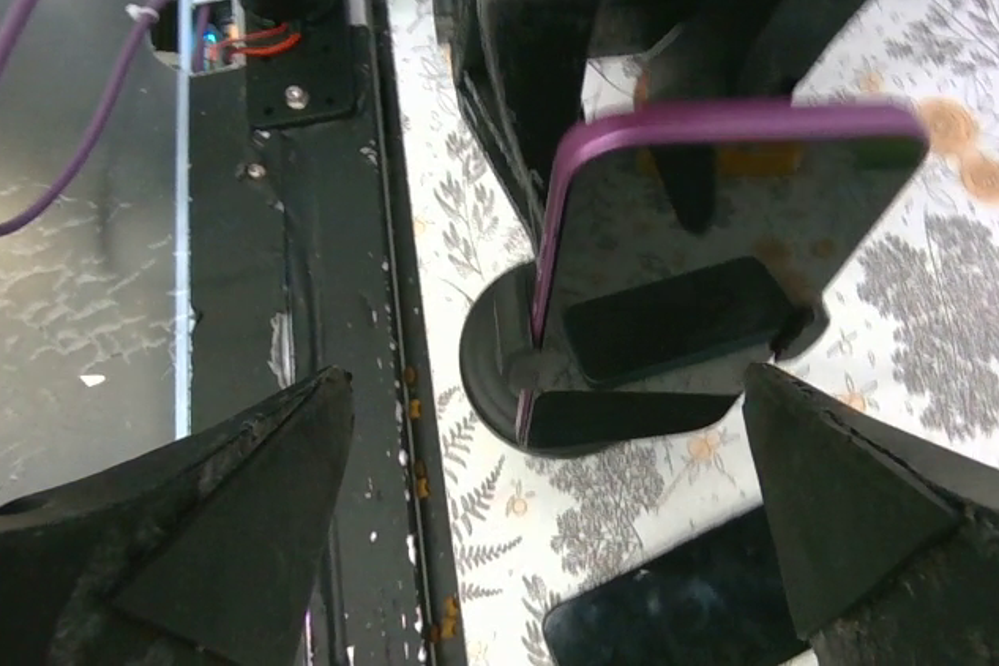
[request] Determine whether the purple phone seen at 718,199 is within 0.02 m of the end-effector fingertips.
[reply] Nope.
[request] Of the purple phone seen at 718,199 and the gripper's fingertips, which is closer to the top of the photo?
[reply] The purple phone seen at 718,199.
